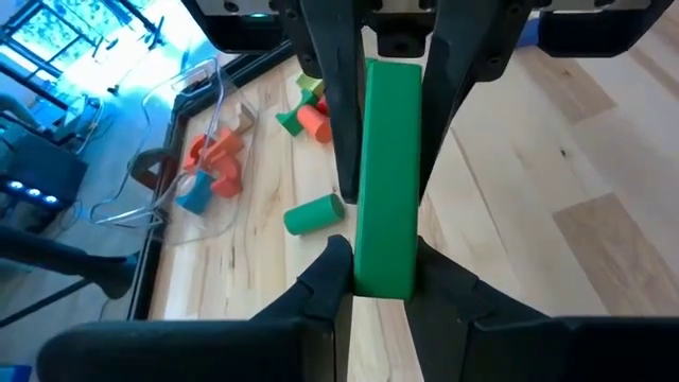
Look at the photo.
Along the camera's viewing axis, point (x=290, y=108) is 53.3cm out.
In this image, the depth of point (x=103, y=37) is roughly 414.5cm.
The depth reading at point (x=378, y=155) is 8.7cm.
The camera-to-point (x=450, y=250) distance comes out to 30.4cm.
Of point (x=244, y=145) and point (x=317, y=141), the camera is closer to point (x=317, y=141).
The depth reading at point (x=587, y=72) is 32.1cm.
